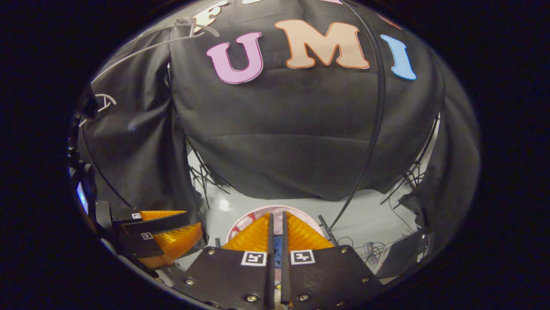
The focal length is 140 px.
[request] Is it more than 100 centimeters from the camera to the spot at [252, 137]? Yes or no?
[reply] No
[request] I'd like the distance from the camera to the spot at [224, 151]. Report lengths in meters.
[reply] Close to 0.80 meters.
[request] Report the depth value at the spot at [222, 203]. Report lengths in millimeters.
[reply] The spot at [222, 203] sits about 1229 millimeters away.
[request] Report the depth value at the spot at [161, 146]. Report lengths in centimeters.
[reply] Somewhere near 58 centimeters.
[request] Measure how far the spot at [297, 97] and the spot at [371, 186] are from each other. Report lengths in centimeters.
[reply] ~101 centimeters
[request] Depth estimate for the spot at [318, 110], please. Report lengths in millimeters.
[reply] Depth: 552 millimeters.
